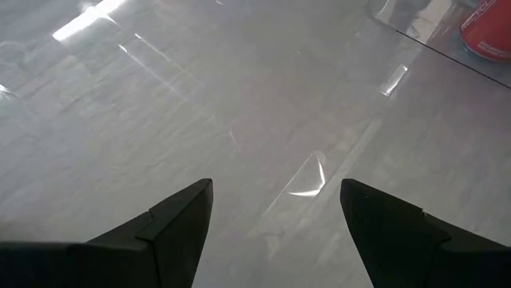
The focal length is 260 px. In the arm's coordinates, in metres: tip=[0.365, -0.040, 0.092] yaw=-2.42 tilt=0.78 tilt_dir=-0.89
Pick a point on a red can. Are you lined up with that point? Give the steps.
Red can: pixel (487, 25)
Where the gripper would land if lowered vertically: (265, 224)
Offset right in the picture ≈ 0.207 m
Offset up in the picture ≈ 0.175 m
Picture right, in the arm's axes = (cos(yaw), sin(yaw)) = (cos(-2.42), sin(-2.42)) = (-0.751, -0.661)
Picture up, in the arm's axes = (-sin(yaw), cos(yaw)) = (0.661, -0.751)
Move = offset right × picture right + offset up × picture up = 0.207 × (-0.751, -0.661) + 0.175 × (0.661, -0.751) = (-0.040, -0.268) m
Goal = tip + move = (0.365, -0.040) + (-0.040, -0.268) = (0.325, -0.308) m
Length of the move = √((-0.040)² + (-0.268)²) = 0.271 m
Lined up (within 0.02 m)? 0.271 ≥ 0.02, so no
